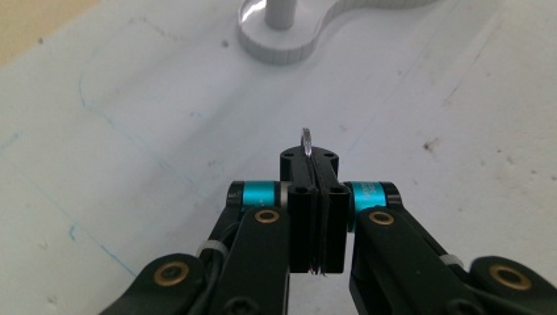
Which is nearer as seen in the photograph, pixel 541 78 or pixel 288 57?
pixel 288 57

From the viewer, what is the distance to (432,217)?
17.4 cm

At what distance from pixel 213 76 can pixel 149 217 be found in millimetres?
98

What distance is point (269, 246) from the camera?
0.060 metres

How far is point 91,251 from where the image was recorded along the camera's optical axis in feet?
0.494

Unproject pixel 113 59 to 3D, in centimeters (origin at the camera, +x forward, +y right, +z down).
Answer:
(19.0, -11.1, -6.6)

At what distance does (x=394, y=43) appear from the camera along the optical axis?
216 millimetres

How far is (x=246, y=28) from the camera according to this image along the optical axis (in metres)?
0.192

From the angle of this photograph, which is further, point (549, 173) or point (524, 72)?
point (524, 72)

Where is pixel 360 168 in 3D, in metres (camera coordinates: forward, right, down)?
(0.180, 0.052, 0.007)

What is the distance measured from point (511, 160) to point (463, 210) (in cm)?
5.5

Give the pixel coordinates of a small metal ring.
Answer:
(305,141)

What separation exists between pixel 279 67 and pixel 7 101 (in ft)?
0.562

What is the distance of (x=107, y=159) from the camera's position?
0.550ft

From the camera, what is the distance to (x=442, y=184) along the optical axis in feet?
0.596

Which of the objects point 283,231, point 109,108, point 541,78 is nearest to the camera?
point 283,231

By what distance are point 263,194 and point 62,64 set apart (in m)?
0.184

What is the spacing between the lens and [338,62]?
206 mm
